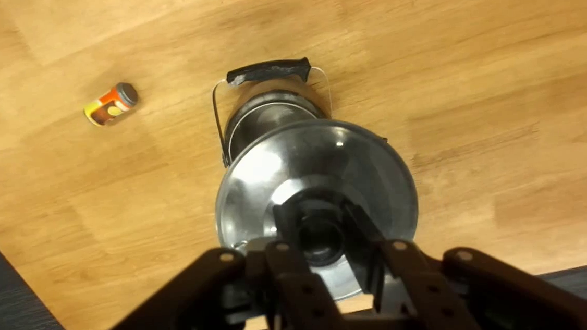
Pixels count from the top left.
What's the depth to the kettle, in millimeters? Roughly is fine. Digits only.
355
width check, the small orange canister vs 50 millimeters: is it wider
no
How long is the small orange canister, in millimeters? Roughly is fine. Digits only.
60
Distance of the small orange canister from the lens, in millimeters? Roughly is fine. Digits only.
407
